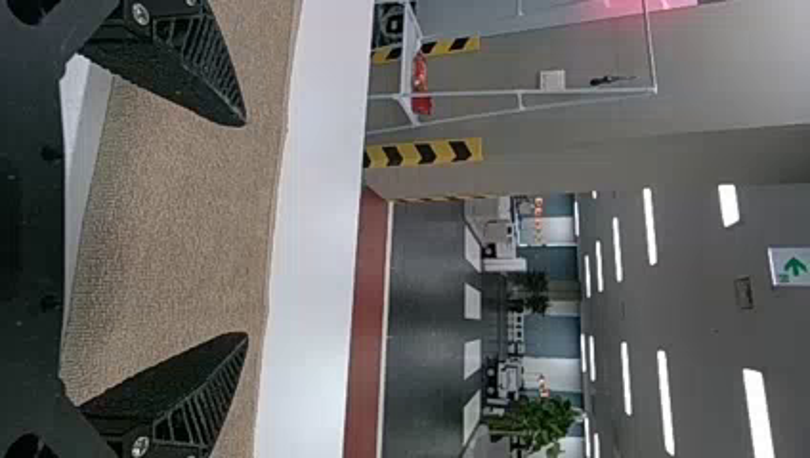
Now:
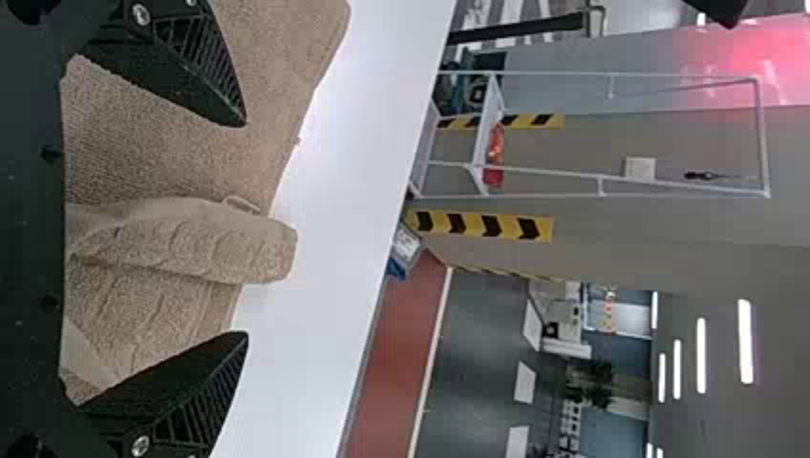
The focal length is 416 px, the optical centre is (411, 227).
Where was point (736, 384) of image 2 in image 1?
[646, 266]
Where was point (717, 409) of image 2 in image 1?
[635, 291]
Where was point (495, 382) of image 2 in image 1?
[446, 305]
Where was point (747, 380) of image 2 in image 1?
[654, 261]
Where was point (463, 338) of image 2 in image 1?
[412, 268]
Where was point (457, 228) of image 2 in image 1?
[394, 160]
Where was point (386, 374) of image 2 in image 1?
hidden
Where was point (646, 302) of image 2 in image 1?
[569, 213]
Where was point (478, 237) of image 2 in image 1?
[415, 166]
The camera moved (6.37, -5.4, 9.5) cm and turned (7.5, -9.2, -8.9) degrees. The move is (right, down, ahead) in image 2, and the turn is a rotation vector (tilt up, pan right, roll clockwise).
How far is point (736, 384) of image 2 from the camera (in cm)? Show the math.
Same point in image 1: (646, 266)
Lens distortion: small
With the camera's turn undone = (646, 266) rotated by (-7.5, 9.2, 8.9) degrees = (737, 377)
Shift in y = 377 − 384 = -7 px, too small to triangulate
Depth ≈ 531.8 cm
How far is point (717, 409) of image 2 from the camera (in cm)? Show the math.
Same point in image 1: (635, 291)
Lens distortion: small
With the camera's turn undone = (635, 291) rotated by (-7.5, 9.2, 8.9) degrees = (721, 404)
Shift in y = 404 − 409 = -5 px, too small to triangulate
Depth ≈ 599.6 cm
